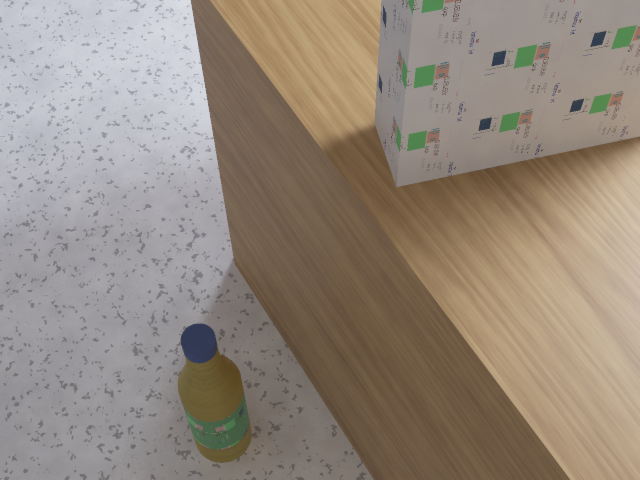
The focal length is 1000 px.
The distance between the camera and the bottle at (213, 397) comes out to 36 inches.
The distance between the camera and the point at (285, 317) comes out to 41 inches.
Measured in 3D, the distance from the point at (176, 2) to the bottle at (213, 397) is 27 inches.
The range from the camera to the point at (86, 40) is 53 inches.
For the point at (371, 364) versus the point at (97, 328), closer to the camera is the point at (371, 364).
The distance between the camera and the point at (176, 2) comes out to 54 inches.
